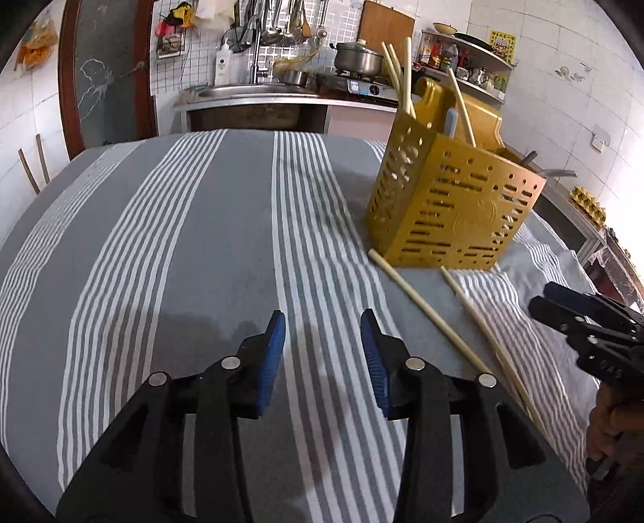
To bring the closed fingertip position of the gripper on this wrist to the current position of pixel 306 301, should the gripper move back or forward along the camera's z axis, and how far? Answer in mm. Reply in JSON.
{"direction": "forward", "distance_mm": 53}

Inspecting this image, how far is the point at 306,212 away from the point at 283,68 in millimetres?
1313

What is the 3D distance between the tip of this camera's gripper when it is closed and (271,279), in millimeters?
75

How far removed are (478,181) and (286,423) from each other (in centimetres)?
21.7

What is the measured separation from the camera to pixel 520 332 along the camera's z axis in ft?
0.607

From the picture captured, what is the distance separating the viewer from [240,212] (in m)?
0.245

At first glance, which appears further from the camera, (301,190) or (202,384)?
(301,190)

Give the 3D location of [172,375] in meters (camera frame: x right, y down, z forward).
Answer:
(-0.095, 0.076, 0.124)

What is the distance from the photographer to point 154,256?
18.5cm

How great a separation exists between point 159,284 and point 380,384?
6.96 inches

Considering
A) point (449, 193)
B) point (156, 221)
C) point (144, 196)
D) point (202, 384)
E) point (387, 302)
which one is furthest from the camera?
point (144, 196)

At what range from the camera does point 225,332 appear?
155 millimetres

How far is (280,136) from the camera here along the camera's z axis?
0.409 meters

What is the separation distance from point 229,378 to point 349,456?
98 millimetres

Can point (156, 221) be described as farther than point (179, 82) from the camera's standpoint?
No

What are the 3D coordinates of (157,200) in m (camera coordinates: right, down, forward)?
(-0.191, -0.065, 0.238)

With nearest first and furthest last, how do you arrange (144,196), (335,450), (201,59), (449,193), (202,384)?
(202,384) < (335,450) < (449,193) < (144,196) < (201,59)

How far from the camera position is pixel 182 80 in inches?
36.94

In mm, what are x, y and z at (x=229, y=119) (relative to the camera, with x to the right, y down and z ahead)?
(-366, -545, 833)

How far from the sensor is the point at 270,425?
11.7 cm

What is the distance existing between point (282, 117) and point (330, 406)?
106.2 centimetres

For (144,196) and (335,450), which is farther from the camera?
(144,196)

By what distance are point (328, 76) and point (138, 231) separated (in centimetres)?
123.4

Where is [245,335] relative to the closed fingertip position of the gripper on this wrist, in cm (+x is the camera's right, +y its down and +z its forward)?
(-5.1, 1.9, 2.5)

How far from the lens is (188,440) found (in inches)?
3.81

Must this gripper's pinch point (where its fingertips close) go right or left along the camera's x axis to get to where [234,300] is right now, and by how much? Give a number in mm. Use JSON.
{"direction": "left", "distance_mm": 64}

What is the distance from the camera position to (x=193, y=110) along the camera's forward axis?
731 mm
